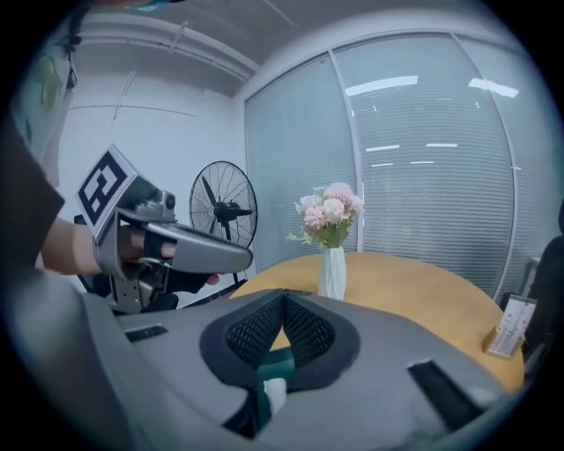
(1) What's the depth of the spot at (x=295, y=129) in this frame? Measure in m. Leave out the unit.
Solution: 1.006
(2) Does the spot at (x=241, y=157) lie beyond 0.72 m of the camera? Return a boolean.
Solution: true
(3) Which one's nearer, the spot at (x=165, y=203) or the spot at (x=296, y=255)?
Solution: spot at (x=165, y=203)
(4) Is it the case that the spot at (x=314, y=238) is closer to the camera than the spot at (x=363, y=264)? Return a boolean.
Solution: true
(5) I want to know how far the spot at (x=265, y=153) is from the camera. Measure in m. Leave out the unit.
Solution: 1.271
